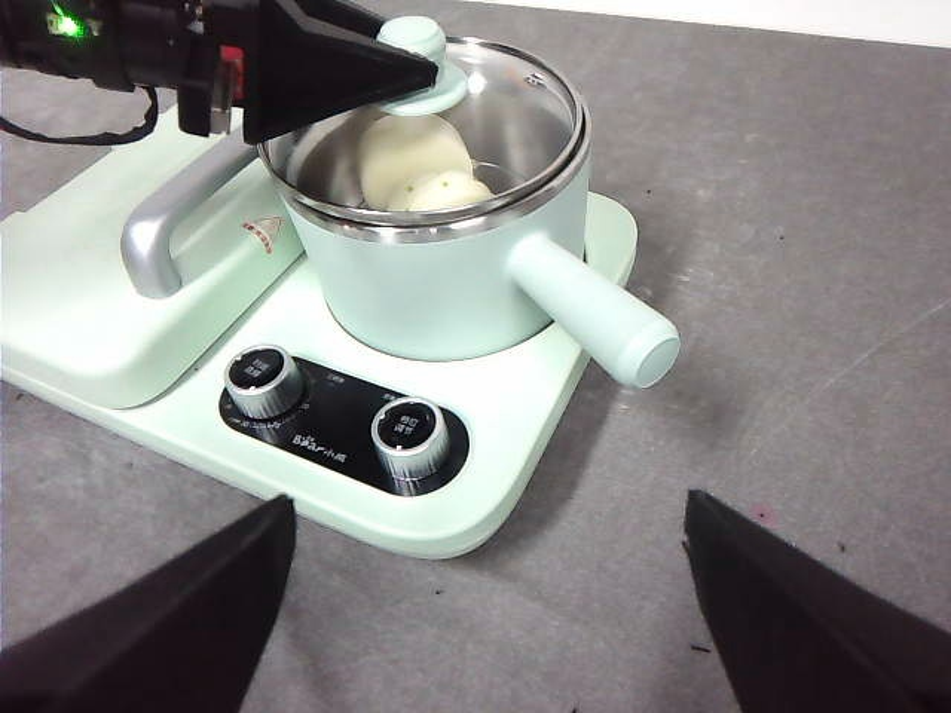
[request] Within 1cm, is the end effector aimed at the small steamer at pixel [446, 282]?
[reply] nope
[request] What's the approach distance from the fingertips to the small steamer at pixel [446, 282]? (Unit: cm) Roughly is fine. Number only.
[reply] 19
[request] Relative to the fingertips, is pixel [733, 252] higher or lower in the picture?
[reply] higher
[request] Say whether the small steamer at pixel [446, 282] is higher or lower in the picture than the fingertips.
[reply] higher
